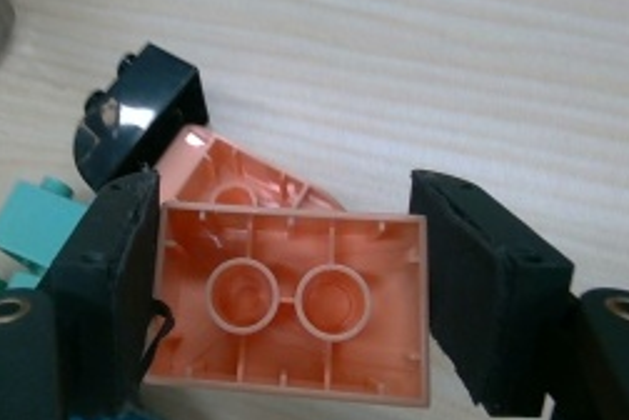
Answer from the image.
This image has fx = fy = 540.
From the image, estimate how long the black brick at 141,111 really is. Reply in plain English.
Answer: The estimated length of the black brick at 141,111 is 0.04 m.
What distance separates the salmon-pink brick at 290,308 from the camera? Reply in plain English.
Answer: The camera sees the salmon-pink brick at 290,308 at a depth of 0.09 m.
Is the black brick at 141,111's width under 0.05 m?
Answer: yes
